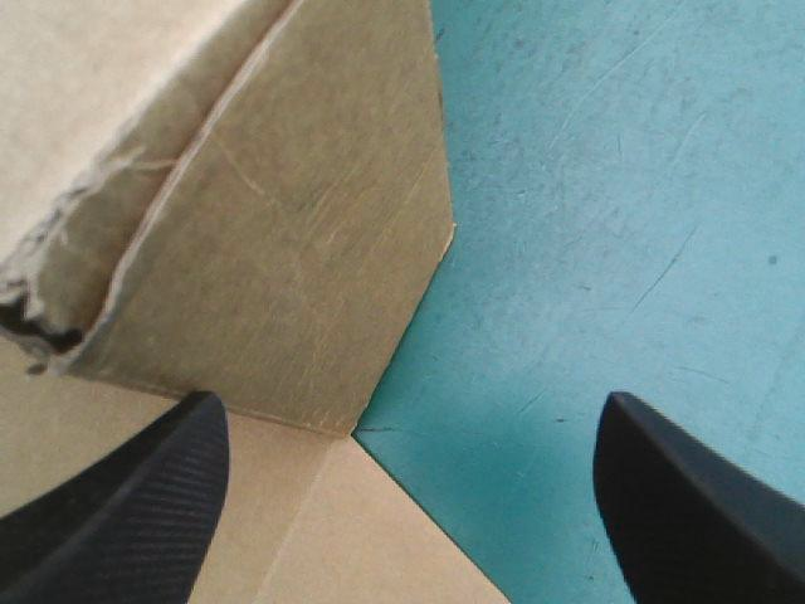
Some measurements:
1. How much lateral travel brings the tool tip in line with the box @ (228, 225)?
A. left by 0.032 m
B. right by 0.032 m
A.
